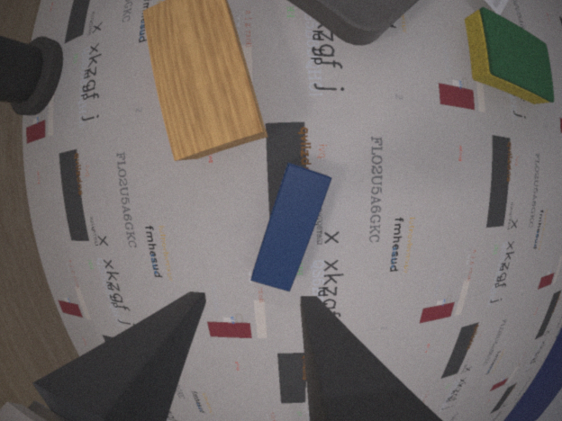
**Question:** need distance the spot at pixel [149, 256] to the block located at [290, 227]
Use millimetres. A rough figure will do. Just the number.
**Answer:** 133

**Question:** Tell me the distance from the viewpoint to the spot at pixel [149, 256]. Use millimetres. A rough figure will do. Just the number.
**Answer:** 212

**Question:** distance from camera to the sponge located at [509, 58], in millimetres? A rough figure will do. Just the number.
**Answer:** 136

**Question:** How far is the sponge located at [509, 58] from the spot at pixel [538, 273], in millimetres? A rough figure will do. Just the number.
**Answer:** 273

